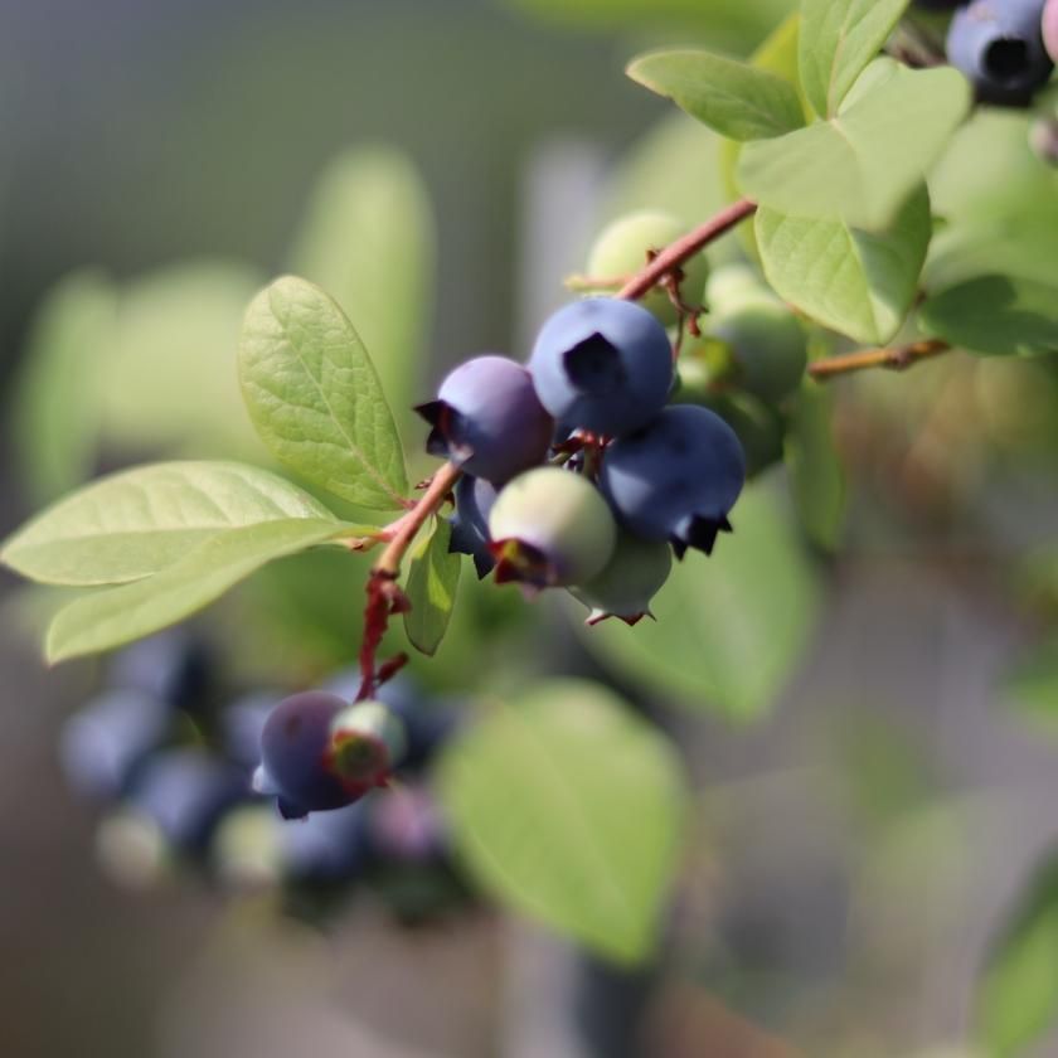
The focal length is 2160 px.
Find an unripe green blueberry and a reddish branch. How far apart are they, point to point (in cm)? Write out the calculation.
Unripe green blueberry: at (757, 335), depth ≈ 24.2 cm
Reddish branch: at (449, 475), depth ≈ 21.0 cm
Difference across the image ≈ 3.7 cm
Depth difference = 24.2 − 21.0 = 3.2 cm
Straight-line distance = √(difference across the image² + depth difference²) = √(3.7² + 3.2²) = 4.9 cm
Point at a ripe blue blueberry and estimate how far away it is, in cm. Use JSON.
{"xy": [676, 477], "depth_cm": 20.5}
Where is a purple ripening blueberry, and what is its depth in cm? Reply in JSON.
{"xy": [489, 420], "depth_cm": 20.6}
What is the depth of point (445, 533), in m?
0.22
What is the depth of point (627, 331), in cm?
20.7
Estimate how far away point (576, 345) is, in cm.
20.3
